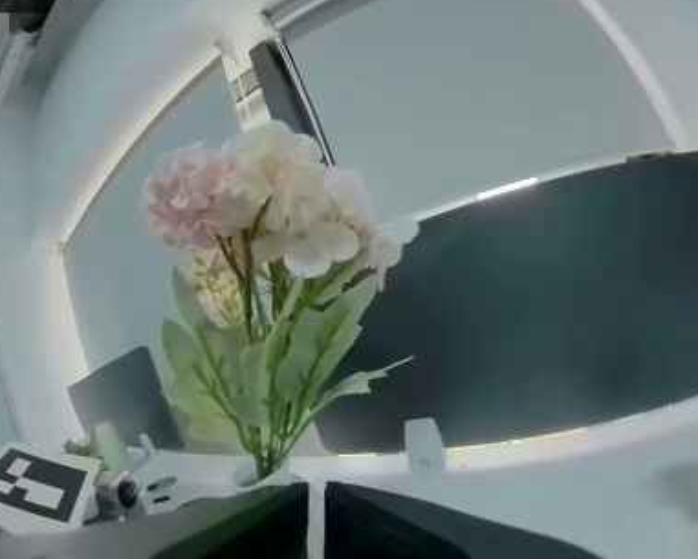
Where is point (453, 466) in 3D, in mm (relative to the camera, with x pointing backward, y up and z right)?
(-241, -190, 117)

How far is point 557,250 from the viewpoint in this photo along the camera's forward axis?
22.1cm

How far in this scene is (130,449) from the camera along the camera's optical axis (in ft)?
1.664

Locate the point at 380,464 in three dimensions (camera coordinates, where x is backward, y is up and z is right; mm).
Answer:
(-286, -221, 43)

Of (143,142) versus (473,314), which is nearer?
(473,314)

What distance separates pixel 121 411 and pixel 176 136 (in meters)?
0.755

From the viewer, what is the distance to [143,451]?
0.472 metres

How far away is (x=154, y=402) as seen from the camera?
0.448m

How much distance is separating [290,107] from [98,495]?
0.800 metres

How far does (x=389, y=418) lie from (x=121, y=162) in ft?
3.669

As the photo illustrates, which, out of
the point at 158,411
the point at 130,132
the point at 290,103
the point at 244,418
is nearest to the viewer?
the point at 244,418

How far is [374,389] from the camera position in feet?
0.919

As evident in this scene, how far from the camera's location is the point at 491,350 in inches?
9.45

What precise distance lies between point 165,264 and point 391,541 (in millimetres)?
819

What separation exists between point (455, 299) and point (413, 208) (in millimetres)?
301

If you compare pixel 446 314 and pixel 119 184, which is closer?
pixel 446 314

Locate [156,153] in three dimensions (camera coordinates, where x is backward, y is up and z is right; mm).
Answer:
(-703, 401, -544)

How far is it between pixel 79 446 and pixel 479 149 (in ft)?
3.307

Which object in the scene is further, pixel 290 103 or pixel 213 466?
pixel 290 103

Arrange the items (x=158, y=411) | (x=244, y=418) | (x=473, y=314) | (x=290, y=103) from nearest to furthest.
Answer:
1. (x=244, y=418)
2. (x=473, y=314)
3. (x=158, y=411)
4. (x=290, y=103)

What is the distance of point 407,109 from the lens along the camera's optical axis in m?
0.519

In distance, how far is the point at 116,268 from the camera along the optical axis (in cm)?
78.1

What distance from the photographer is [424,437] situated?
25.7 centimetres
